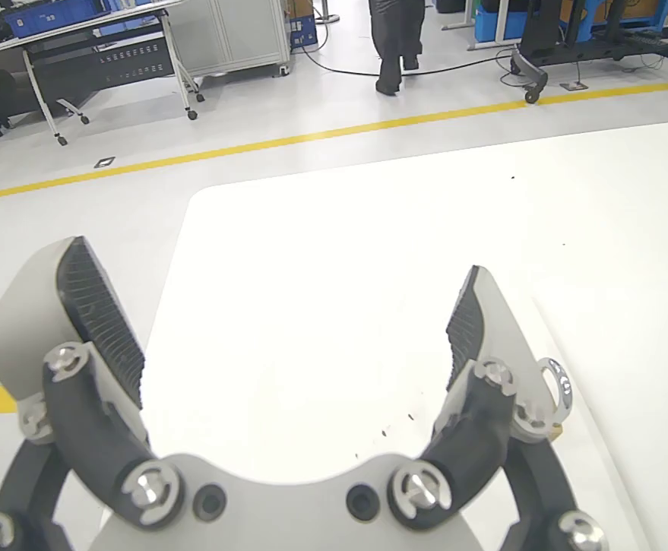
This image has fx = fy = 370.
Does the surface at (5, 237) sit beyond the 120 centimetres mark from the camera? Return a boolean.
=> True
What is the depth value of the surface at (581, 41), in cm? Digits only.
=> 219.1
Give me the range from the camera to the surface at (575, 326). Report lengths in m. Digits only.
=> 0.318
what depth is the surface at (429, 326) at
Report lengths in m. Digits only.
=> 0.330
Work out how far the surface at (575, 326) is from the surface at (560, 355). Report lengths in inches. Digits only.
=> 1.3
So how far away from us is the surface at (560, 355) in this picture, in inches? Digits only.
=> 11.9
